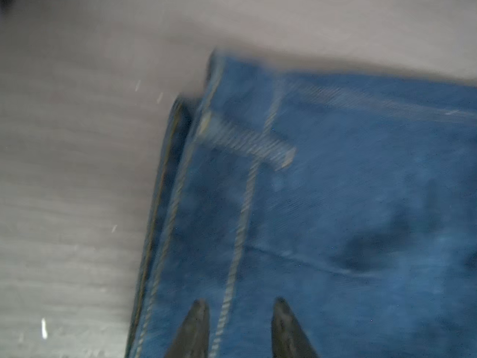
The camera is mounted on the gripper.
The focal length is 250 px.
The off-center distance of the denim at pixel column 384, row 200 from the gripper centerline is 10.3 centimeters to the right.
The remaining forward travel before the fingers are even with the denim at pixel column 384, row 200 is 8.2 centimeters.
